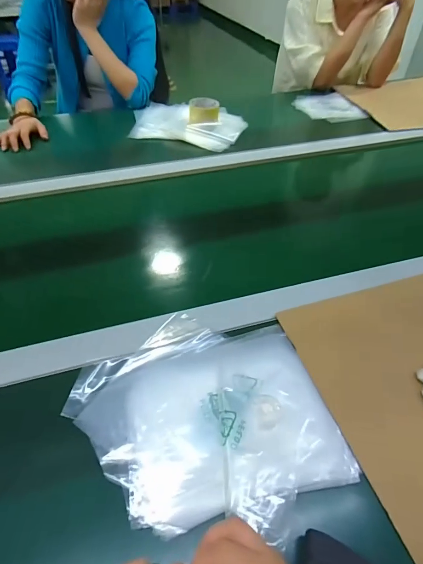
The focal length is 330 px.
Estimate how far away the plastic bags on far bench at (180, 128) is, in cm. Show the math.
Endpoints: (134, 111), (244, 130)
True size ≈ 31.5 cm
Size in the image = √((244 − 134)² + (130 − 111)²) = 112 px
Depth = focal length × true size / size in the image = 330 × 31.5 / 112 = 92.8 cm
